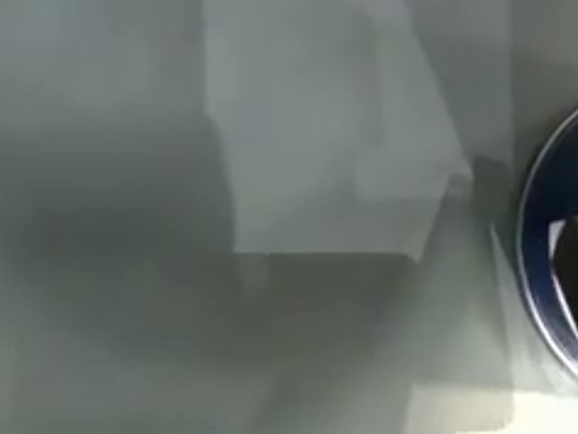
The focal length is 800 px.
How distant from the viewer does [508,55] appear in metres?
0.185

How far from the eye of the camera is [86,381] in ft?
0.516

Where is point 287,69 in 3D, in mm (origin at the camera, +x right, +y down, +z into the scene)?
(-1, -31, 173)

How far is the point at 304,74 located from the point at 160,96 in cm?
3.1

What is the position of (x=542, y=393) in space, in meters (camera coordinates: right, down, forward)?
(0.053, 0.038, 0.175)

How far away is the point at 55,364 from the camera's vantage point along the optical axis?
0.156 meters

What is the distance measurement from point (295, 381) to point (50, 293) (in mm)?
53

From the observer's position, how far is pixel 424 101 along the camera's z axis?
0.180 m

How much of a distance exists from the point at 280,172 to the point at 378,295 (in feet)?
0.107

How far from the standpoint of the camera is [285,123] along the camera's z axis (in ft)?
0.563

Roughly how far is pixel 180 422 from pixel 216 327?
0.069 feet

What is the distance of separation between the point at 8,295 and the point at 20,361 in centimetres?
1.3

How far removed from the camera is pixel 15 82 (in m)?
0.161

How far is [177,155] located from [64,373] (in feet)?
0.164

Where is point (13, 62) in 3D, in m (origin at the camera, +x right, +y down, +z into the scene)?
(-0.056, -0.031, 0.161)

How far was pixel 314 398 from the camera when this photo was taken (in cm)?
16.7

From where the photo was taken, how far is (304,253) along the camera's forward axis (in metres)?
0.169

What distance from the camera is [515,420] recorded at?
17.3 cm
